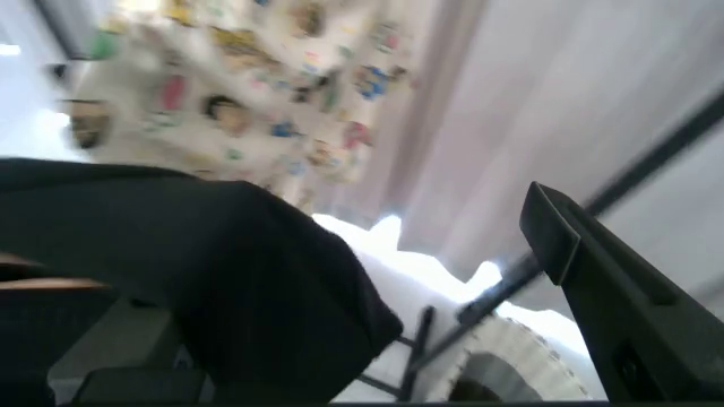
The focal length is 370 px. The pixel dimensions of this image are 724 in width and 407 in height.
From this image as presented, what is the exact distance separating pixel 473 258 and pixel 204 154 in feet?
3.183

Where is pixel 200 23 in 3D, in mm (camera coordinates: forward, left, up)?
(283, 123, 143)

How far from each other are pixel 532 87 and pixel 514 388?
68.0 cm

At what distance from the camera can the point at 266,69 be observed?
33.9 centimetres

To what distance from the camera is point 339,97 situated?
447mm

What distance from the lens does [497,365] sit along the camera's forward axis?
0.871m

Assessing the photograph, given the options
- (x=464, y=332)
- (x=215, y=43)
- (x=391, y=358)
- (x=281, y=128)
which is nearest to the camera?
(x=215, y=43)

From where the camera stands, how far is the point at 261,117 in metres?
0.383

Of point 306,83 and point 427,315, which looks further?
point 427,315

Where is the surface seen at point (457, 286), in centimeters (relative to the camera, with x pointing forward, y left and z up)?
(120.8, -32.7, -26.9)

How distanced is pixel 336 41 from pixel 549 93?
1.546ft

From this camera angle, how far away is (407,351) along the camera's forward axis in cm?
109.4

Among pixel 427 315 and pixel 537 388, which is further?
pixel 427 315

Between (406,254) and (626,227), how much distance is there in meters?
0.628

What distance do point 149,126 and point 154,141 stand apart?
1.8 cm

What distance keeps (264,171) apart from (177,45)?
18.7cm

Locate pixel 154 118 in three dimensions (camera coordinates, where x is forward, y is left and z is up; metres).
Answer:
(0.328, 0.185, 0.079)

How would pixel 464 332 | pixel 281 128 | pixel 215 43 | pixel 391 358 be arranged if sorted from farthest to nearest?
pixel 391 358
pixel 464 332
pixel 281 128
pixel 215 43

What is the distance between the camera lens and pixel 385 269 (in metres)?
1.210

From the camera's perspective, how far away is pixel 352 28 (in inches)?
14.98

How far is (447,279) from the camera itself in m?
1.215

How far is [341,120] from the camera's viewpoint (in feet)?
1.583

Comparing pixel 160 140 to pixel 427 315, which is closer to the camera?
pixel 160 140
